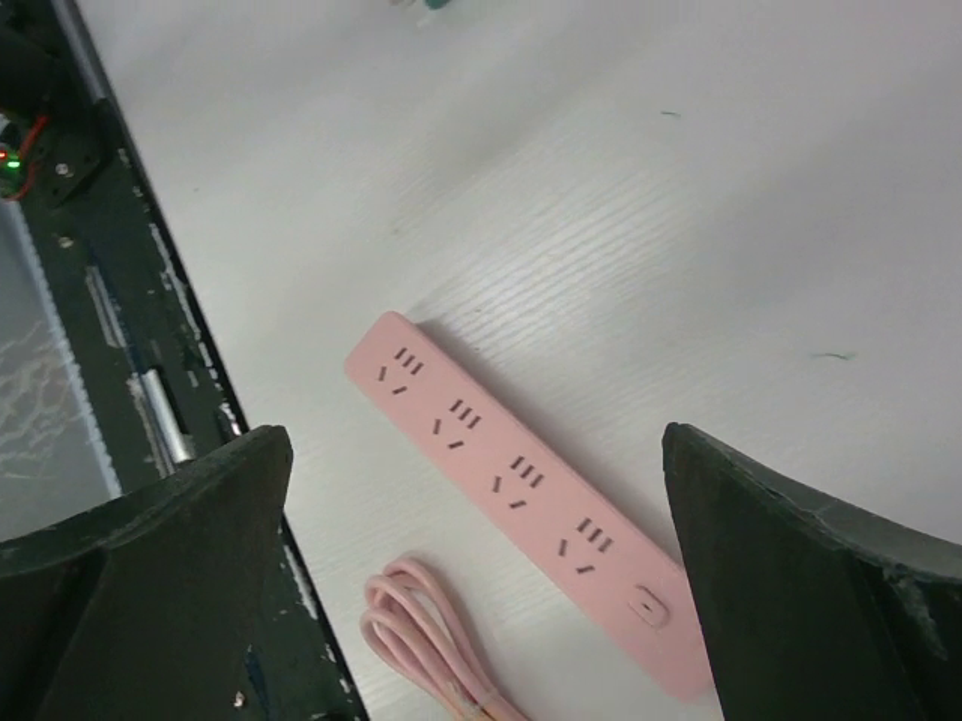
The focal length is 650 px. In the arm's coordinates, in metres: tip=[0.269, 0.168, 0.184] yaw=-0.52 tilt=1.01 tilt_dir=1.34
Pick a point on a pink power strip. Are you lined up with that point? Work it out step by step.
Pink power strip: at (626, 585)
Spot straight below the gripper: (633, 418)
Error right in the picture ≈ 0.001 m
Error up in the picture ≈ -0.073 m
Picture right, in the arm's axes = (cos(yaw), sin(yaw)) = (cos(-0.52), sin(-0.52)) = (0.868, -0.497)
Picture up, in the arm's axes = (-sin(yaw), cos(yaw)) = (0.497, 0.868)
Move = error right * picture right + error up * picture up = 0.001 * (0.868, -0.497) + (-0.073) * (0.497, 0.868) = (-0.035, -0.064) m
New position = tip + move = (0.269, 0.168) + (-0.035, -0.064) = (0.234, 0.104) m
Length of the move = sqrt((-0.035)^2 + (-0.064)^2) = 0.073 m
Lined up (within 0.02 m)? 0.073 >= 0.02, so no
